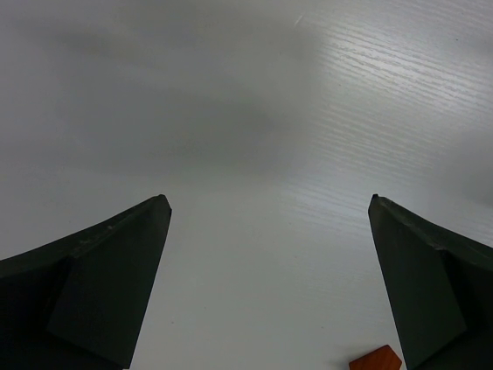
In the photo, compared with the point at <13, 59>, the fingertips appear lower.
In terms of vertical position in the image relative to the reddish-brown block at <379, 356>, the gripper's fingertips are further up.
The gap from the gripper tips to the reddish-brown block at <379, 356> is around 23.8 centimeters.
